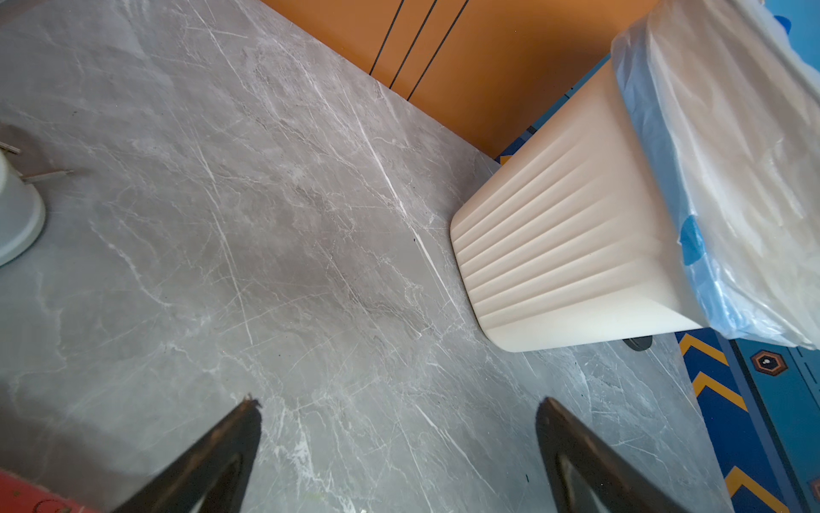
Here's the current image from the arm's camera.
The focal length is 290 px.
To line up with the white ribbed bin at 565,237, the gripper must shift right.
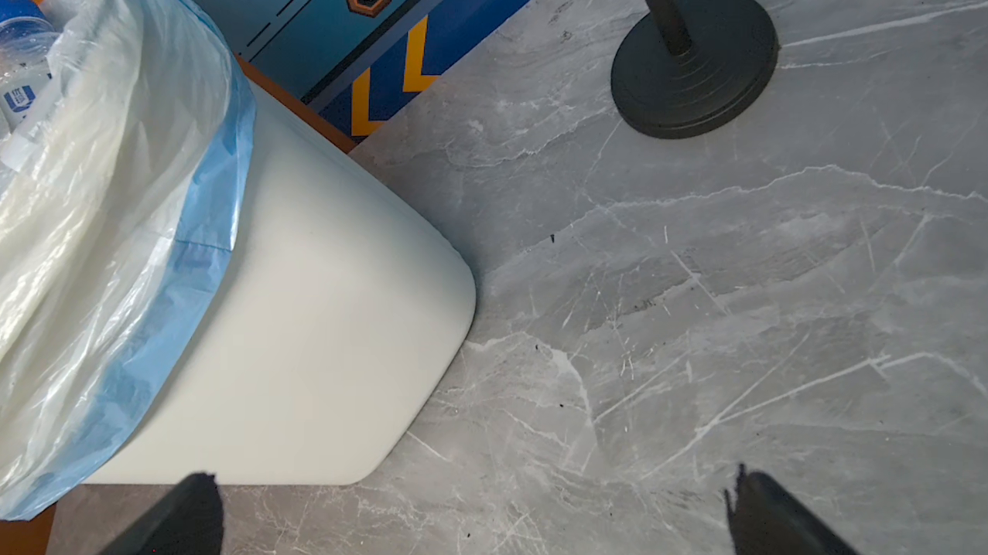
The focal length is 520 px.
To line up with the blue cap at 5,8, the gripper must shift left.
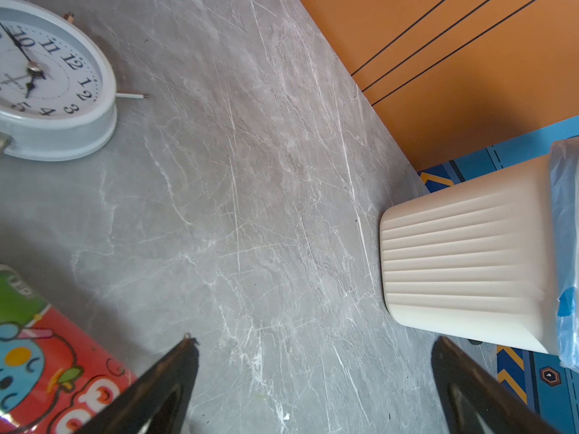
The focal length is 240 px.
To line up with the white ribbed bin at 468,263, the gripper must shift right.
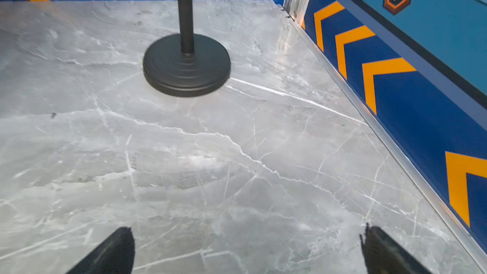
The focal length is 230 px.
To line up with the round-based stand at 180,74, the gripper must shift left.
